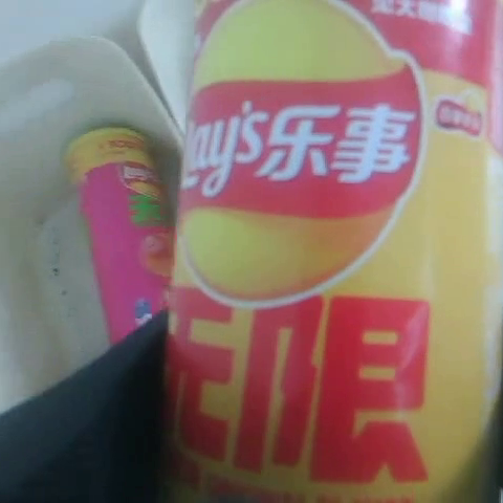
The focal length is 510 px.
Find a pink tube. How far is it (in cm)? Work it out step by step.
Position in the image: (121, 236)
Endpoints: (91, 239), (165, 222)
Size in pixels = √((165 - 91)² + (239 - 222)²) = 76 px
Real size ≈ 5.3 cm
Depth = focal length × real size / size in pixels = 510 × 5.3 / 76 = 35.6 cm
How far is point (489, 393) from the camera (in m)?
0.085
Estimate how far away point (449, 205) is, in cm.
8.0
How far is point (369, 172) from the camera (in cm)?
7.7
